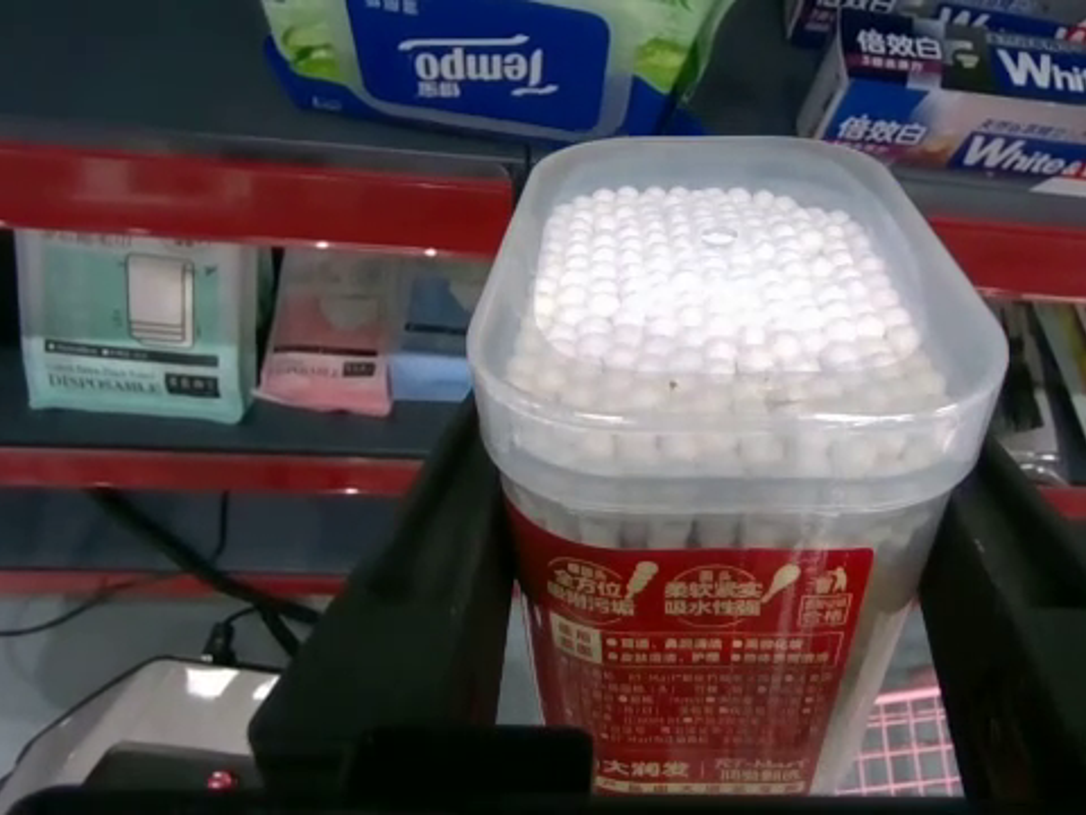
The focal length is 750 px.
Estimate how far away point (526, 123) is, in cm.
31.7
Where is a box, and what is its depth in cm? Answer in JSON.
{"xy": [1082, 121], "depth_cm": 32.6}
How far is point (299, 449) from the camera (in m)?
0.699
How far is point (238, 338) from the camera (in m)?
0.671
